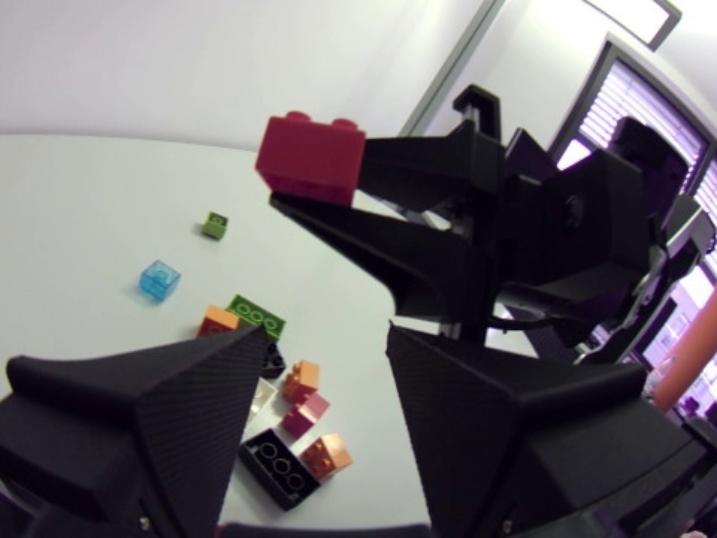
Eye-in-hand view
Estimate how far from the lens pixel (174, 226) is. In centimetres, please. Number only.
40.3
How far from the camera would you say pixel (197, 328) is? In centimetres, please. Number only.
30.5
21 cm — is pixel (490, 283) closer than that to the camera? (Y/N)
Y
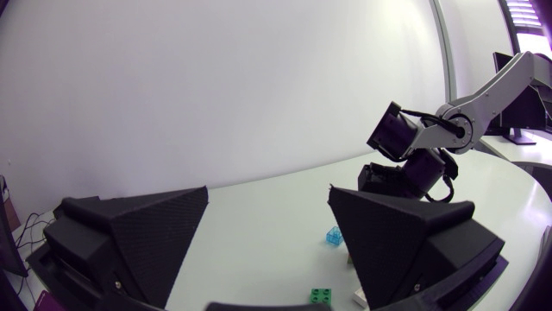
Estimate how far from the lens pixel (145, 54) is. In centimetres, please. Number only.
54.1
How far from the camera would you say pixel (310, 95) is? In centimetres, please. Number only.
71.3
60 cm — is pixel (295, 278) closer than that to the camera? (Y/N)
Y
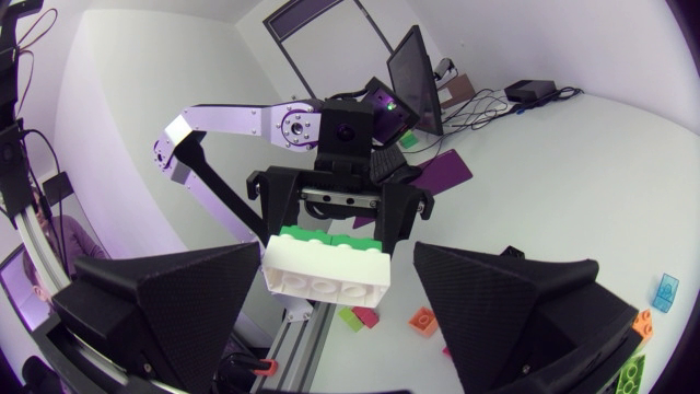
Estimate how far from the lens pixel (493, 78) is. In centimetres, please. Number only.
126.0
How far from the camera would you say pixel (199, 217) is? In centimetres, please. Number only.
118.6
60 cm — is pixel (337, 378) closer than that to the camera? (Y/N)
Y
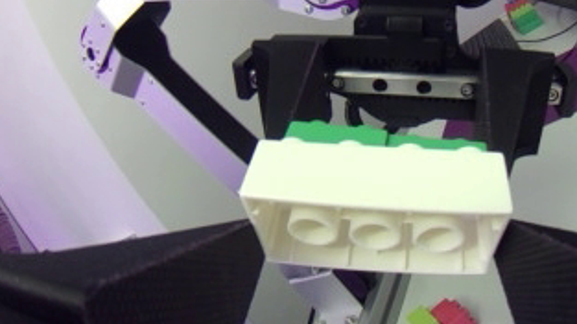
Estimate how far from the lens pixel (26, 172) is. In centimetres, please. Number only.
149.7
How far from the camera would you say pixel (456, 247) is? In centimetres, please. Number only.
10.0
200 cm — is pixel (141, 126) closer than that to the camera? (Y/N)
Y
